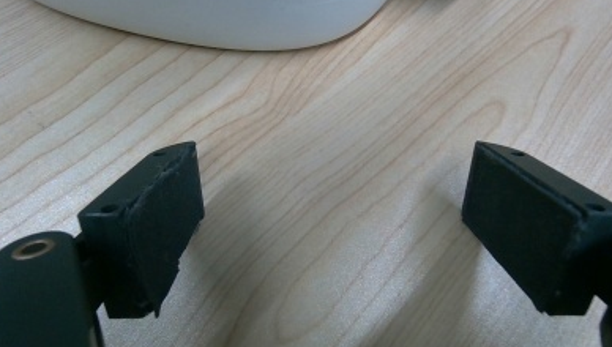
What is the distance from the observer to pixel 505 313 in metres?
0.092

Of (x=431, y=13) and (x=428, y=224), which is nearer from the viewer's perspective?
(x=428, y=224)

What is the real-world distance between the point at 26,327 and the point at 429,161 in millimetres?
104

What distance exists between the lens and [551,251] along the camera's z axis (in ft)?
0.223

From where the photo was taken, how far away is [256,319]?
0.300ft

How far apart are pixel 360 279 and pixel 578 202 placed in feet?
0.178

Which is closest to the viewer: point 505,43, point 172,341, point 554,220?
point 554,220

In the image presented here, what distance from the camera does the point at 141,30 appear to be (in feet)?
0.417

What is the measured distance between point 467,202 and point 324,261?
0.045 m

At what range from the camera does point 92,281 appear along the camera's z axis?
6.3 cm

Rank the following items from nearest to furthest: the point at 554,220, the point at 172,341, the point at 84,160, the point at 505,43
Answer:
1. the point at 554,220
2. the point at 172,341
3. the point at 84,160
4. the point at 505,43

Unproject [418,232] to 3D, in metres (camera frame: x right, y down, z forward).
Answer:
(0.033, 0.018, 0.101)

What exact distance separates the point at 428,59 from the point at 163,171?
103 mm

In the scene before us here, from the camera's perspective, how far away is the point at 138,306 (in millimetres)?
68

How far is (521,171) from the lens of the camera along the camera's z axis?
7.5cm

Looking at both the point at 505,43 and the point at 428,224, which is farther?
the point at 505,43

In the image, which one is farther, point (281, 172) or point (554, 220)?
point (281, 172)

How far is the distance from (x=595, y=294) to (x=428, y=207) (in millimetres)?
45

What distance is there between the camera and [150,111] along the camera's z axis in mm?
119

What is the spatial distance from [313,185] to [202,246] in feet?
0.123

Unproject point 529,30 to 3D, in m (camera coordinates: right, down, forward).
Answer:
(0.090, -0.057, 0.135)

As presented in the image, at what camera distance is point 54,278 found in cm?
5.5

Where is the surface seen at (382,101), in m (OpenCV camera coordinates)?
(0.027, -0.025, 0.120)
